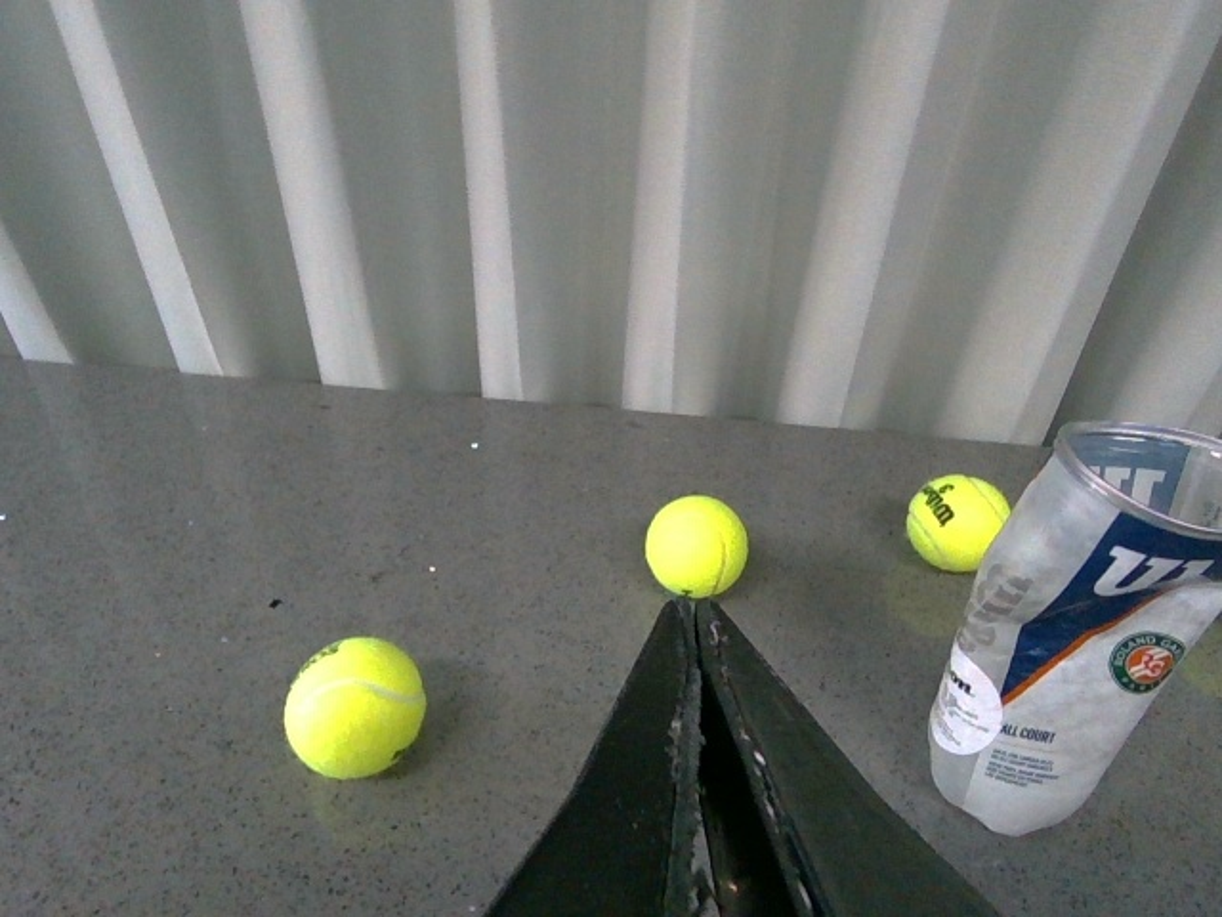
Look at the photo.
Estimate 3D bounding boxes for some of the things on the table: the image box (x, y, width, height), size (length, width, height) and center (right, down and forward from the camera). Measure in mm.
1. yellow tennis ball: [284, 636, 142, 143], [62, 46, 64], [-124, 131, 375] mm

